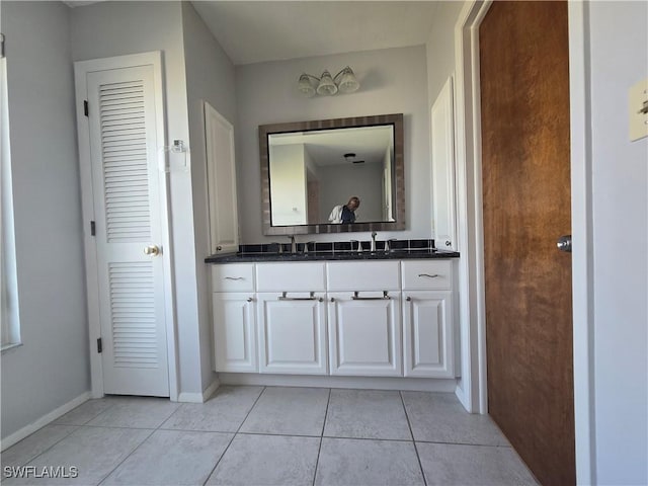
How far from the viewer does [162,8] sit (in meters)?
1.60

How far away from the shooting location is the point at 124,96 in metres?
1.67

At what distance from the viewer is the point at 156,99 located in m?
1.62

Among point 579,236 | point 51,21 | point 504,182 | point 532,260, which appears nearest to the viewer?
point 579,236

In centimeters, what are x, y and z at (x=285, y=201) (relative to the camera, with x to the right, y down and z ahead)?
(-33, -35, 224)

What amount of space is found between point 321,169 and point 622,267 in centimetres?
187

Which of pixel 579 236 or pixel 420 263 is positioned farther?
pixel 420 263

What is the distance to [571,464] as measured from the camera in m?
0.86

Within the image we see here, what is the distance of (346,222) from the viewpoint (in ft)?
7.16

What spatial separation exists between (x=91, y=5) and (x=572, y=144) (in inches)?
103

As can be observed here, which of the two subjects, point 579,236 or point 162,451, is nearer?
point 579,236

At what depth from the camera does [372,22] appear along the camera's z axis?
72.4 inches

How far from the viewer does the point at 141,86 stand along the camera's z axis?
1646 mm

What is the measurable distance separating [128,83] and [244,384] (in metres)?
2.09

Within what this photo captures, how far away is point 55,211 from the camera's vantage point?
1576 mm

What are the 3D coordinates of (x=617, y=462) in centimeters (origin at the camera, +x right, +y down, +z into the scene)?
(65, 49, 59)

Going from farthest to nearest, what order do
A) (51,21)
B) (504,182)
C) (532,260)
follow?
(51,21), (504,182), (532,260)

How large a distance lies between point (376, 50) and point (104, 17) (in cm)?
184

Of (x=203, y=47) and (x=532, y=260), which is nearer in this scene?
(x=532, y=260)

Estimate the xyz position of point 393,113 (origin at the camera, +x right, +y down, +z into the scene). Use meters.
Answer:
(0.55, -1.03, 2.12)

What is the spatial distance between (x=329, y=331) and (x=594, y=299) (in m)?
1.30

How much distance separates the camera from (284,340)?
1.73m

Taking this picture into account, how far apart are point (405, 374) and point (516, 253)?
0.98 m
